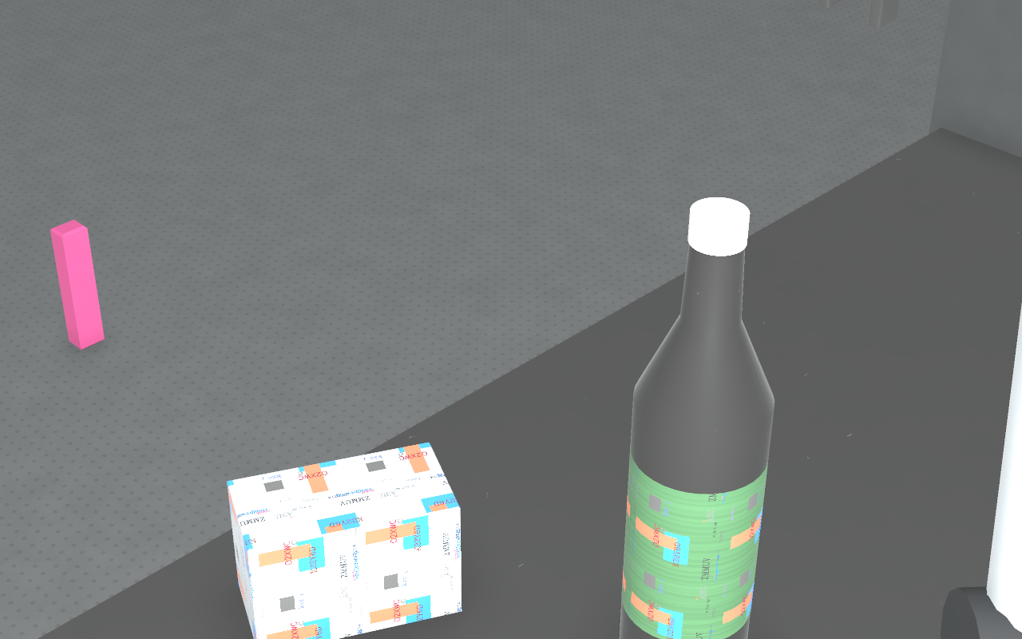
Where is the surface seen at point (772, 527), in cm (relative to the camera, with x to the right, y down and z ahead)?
(17.2, 13.7, 108.4)

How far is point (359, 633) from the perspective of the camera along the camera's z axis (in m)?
1.00

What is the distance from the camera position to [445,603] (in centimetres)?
100.7

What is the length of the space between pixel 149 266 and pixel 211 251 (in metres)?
0.11

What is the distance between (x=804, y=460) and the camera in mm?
1144

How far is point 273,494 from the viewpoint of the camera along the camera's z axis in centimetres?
97.8

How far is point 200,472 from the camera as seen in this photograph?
233.9cm

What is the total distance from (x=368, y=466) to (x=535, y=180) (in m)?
2.11

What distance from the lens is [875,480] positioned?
1.13 m

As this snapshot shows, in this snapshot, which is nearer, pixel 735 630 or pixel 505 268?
pixel 735 630

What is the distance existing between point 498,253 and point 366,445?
57.8 cm

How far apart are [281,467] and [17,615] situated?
42.8 cm

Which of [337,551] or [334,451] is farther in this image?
[334,451]

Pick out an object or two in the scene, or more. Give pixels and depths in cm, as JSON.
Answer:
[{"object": "bottle", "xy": [699, 452], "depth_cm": 86.1}]

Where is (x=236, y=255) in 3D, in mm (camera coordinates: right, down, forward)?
(-474, -111, 2842)

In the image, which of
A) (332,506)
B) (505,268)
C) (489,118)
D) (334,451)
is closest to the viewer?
(332,506)

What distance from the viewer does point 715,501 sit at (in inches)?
34.62

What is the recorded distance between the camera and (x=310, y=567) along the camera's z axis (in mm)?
957
